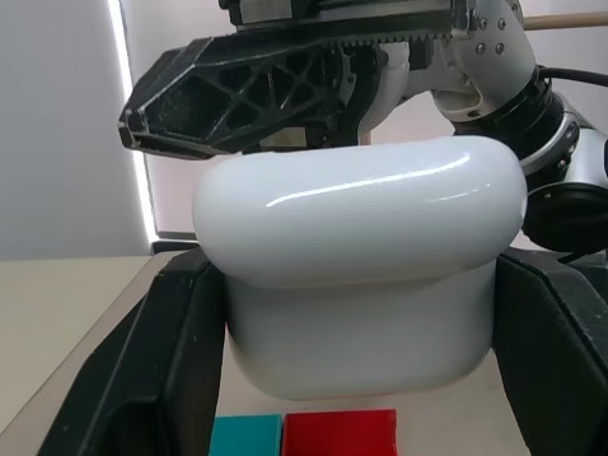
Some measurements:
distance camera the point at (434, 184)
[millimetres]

75 millimetres, roughly.

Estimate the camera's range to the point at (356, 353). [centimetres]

The point at (356, 353) sits about 9.0 centimetres away.

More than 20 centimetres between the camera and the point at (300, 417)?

Yes

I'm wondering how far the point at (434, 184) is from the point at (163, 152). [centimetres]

Looks like 6.4 centimetres.

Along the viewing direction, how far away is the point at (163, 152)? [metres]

0.111 metres.

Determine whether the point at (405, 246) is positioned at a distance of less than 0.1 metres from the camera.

Yes

